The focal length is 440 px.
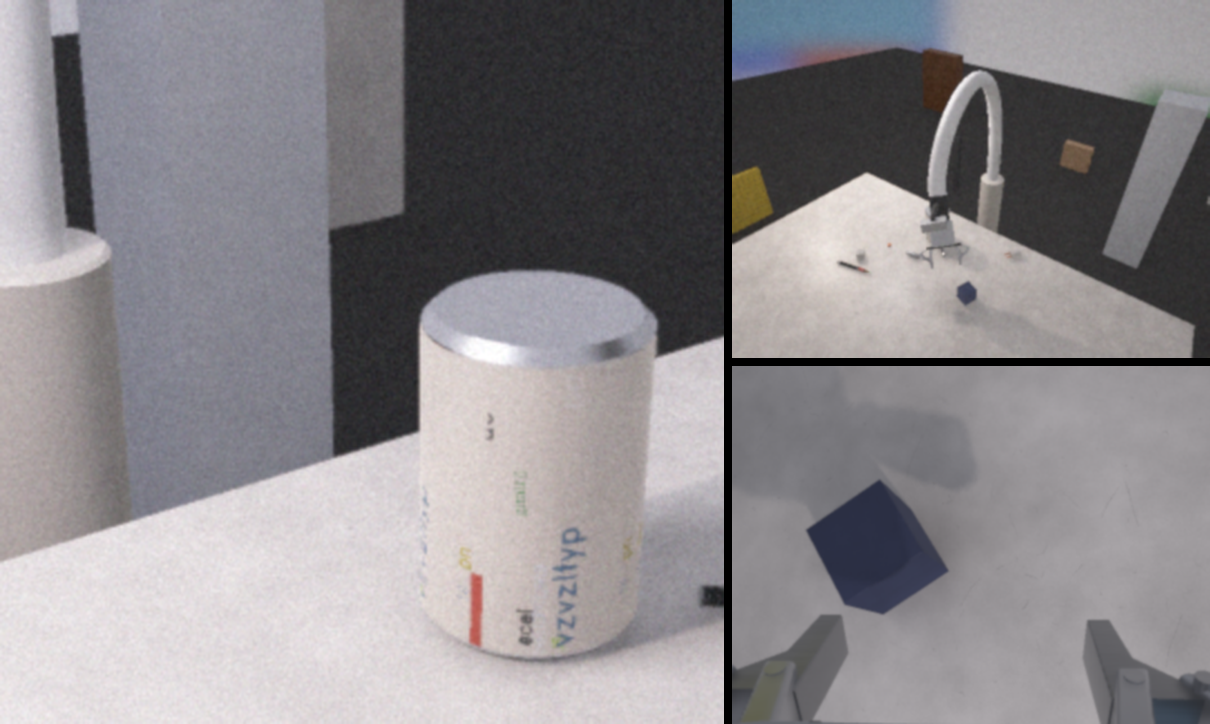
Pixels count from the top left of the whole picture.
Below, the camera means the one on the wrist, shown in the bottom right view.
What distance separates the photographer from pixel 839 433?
24.3 centimetres

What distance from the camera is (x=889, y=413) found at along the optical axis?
9.40 inches

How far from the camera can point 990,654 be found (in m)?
0.194

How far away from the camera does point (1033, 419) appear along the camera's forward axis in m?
0.219

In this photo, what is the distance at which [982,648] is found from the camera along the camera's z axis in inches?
7.68

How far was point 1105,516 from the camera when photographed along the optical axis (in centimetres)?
19.8

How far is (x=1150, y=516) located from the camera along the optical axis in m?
0.194

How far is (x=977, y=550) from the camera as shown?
0.682 ft

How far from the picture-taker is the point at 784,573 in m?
0.228
